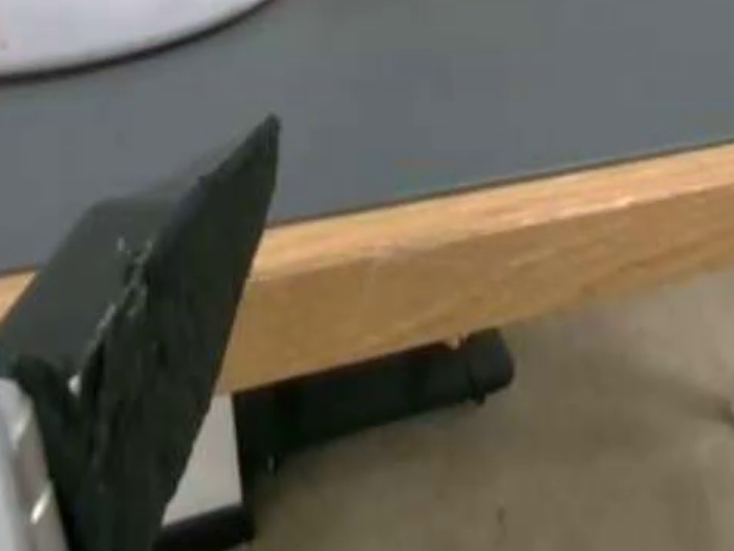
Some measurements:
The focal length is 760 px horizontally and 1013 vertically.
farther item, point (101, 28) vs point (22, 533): Point (101, 28)
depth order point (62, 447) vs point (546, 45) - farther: Point (546, 45)
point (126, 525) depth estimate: 9.3 cm
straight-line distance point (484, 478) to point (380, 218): 103.7 cm
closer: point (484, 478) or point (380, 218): Point (380, 218)
